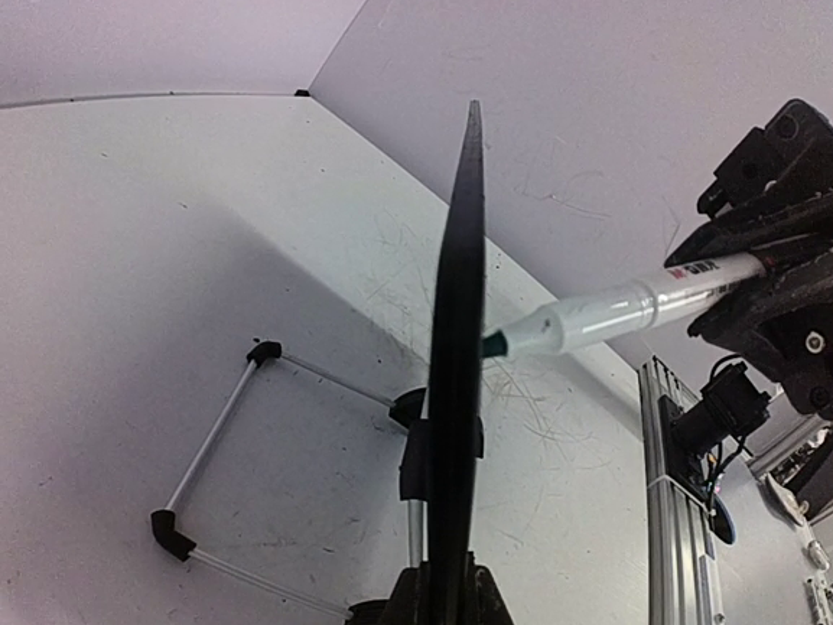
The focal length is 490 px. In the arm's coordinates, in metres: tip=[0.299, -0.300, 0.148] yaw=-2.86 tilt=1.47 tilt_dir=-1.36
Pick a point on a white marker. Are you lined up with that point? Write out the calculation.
White marker: pixel (563, 326)
Where the gripper would land, going straight down: below the picture
Error right in the picture ≈ -0.017 m
Error up in the picture ≈ 0.013 m
Picture right, in the arm's axes = (cos(yaw), sin(yaw)) = (cos(-2.86), sin(-2.86)) = (-0.961, -0.278)
Picture up, in the arm's axes = (-sin(yaw), cos(yaw)) = (0.278, -0.961)
Move = error right · picture right + error up · picture up = -0.017 · (-0.961, -0.278) + 0.013 · (0.278, -0.961) = (0.020, -0.008) m
New position = tip + move = (0.299, -0.300) + (0.020, -0.008) = (0.319, -0.308) m
Distance to move = √(0.020² + (-0.008)²) = 0.022 m
Lined up (within 0.02 m)? 0.022 ≥ 0.02, so no
